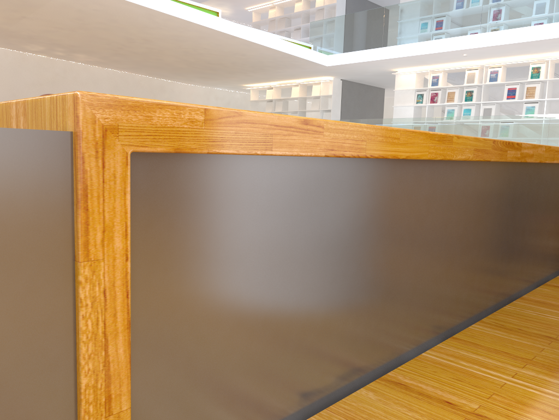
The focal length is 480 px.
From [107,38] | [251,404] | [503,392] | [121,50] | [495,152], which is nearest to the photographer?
[251,404]

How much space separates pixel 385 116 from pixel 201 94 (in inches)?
224

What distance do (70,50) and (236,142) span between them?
10.9 metres

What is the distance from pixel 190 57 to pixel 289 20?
3.50 metres

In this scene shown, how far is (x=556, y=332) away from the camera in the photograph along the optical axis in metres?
1.05

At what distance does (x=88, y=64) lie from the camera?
1128 cm

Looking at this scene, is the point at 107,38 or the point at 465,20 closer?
the point at 465,20

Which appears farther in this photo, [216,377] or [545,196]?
[545,196]

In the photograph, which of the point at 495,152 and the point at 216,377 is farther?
the point at 495,152

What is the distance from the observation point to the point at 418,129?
3579 mm

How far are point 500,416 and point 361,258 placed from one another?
0.30 metres

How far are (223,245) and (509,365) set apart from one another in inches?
24.6

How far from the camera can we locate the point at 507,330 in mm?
1050

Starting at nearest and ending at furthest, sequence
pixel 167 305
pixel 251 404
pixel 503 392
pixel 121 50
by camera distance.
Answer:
pixel 167 305
pixel 251 404
pixel 503 392
pixel 121 50

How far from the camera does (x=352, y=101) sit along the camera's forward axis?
11908 mm

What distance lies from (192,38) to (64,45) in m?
2.93

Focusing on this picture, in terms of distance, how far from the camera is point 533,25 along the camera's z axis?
7.30 m

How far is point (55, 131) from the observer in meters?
0.40

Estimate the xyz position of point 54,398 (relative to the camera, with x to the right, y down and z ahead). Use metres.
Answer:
(-0.20, 0.16, 0.42)

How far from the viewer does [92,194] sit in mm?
419

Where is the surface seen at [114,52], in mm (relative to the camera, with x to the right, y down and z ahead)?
(-3455, -3284, 10129)

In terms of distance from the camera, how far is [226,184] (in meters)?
0.54

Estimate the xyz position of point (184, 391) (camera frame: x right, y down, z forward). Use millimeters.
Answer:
(-103, 196, 525)
